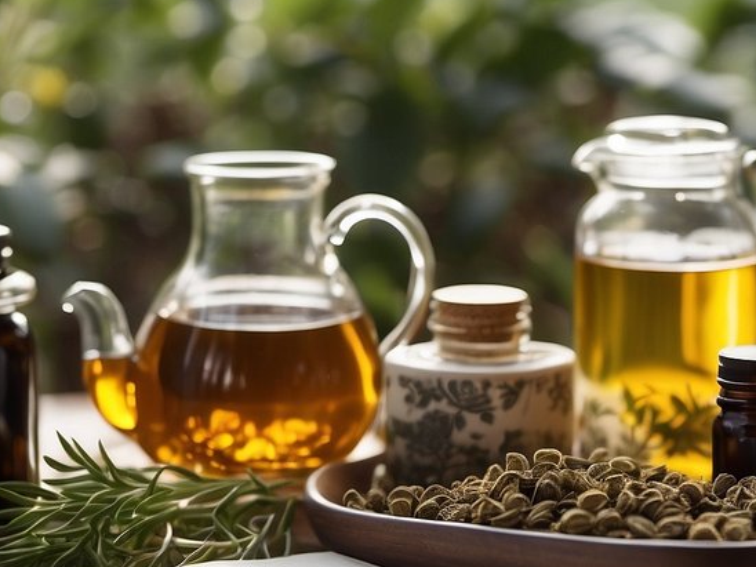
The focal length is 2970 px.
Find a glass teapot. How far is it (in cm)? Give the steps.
Position in the image: (253, 323)
Opposite edges: (149, 453), (356, 196)
Apparent span = √((356 - 149)² + (453 - 196)²) = 330 px
True span ≈ 12.5 cm
Depth = focal length · true span / apparent span = 2970 · 12.5 / 330 = 112.5 cm
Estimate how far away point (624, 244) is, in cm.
111.4
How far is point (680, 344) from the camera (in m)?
1.097
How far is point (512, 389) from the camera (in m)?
1.067
